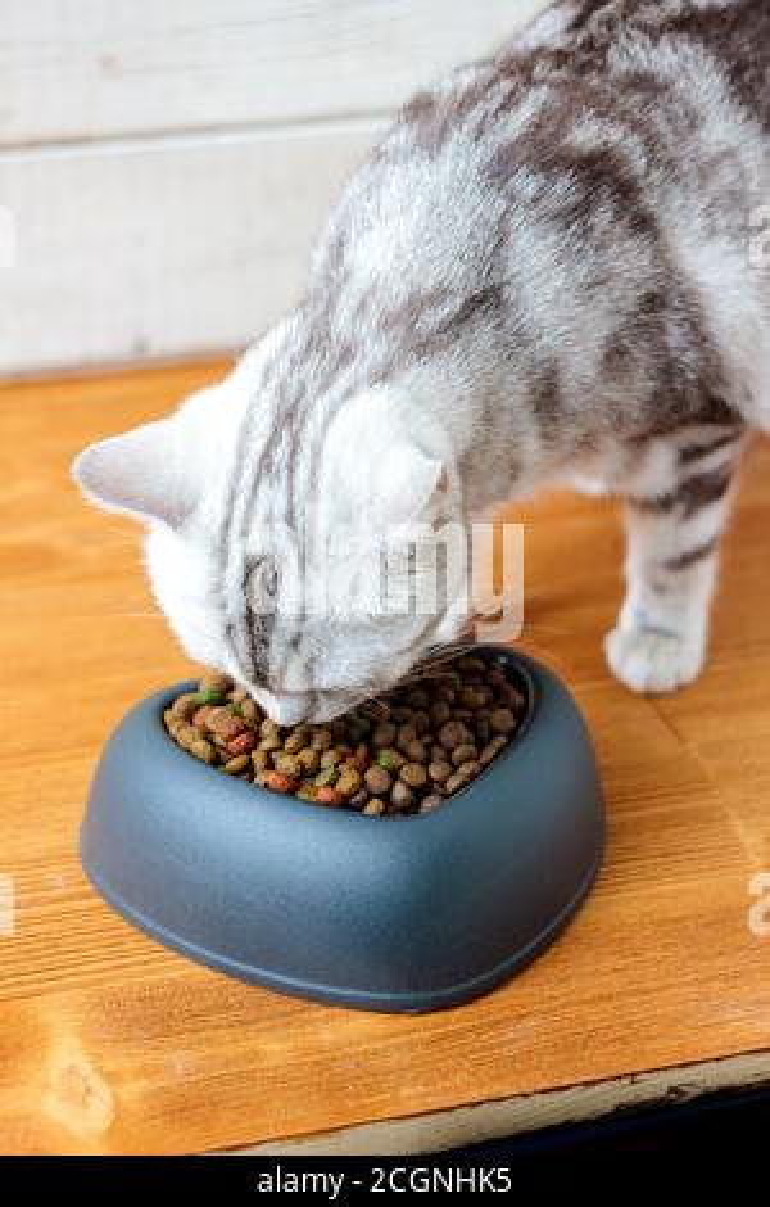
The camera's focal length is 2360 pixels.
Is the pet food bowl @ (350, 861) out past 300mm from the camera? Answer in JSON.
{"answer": true}

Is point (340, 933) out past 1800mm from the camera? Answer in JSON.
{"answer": false}

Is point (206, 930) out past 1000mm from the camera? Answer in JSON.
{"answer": false}

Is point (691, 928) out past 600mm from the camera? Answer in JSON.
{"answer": true}

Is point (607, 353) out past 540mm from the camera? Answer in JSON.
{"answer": true}

